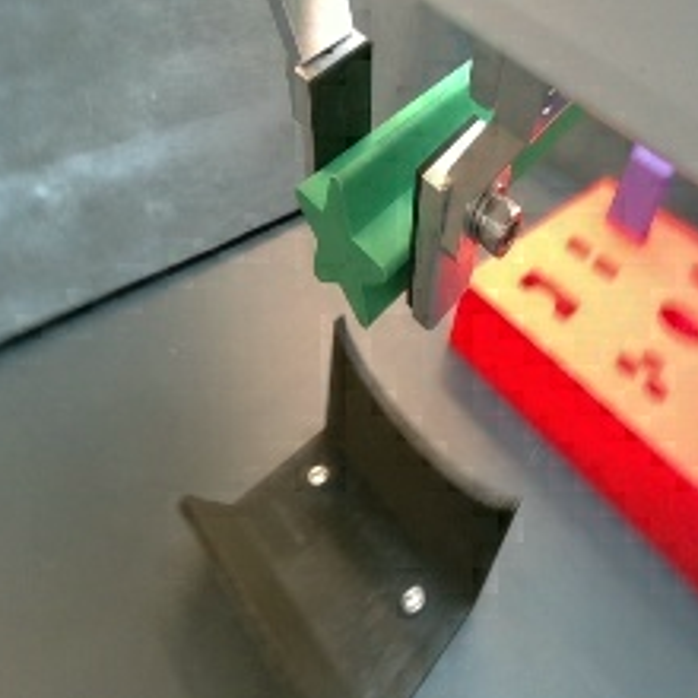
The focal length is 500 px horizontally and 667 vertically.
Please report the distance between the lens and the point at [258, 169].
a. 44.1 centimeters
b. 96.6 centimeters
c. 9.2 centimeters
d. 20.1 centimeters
a
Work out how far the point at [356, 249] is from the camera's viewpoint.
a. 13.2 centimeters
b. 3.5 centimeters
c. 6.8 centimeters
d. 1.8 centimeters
a
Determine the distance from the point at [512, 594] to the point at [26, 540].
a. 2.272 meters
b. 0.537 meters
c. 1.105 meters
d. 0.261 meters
d
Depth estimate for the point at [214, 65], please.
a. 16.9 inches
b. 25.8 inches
a
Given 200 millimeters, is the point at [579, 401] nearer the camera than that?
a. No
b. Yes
a
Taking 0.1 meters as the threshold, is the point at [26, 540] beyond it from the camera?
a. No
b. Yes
b
